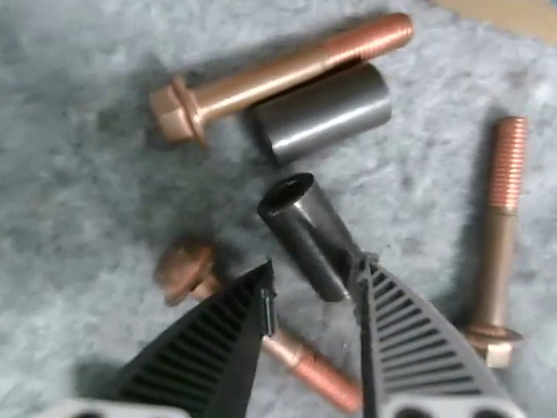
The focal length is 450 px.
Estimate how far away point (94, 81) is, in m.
0.118
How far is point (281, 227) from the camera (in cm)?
11.8
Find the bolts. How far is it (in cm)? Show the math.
Position in the image: (277, 76)
Endpoints: (156, 118), (407, 41)
Apparent size = √((407 − 156)² + (118 − 41)²) = 263 px
True size ≈ 7.0 cm
Distance = focal length × true size ÷ apparent size = 450 × 7.0 ÷ 263 = 12.0 cm
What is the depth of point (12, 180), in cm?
11.7
